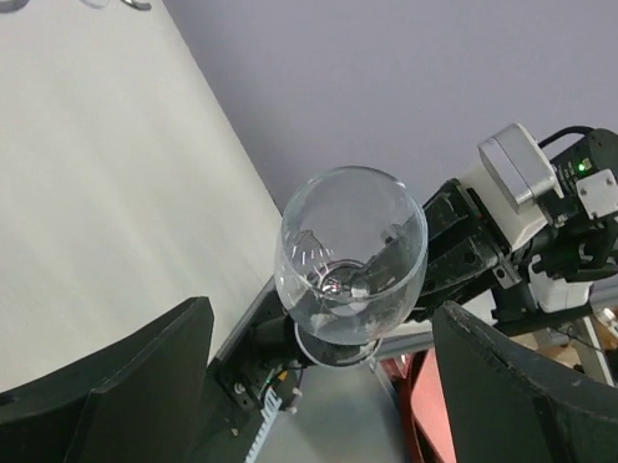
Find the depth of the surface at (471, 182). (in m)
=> 0.313
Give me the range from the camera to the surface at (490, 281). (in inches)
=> 12.5
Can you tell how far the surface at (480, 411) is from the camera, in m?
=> 0.102
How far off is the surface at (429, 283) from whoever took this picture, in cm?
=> 31.6
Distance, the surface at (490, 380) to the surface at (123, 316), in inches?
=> 18.5
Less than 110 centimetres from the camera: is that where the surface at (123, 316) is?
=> Yep.
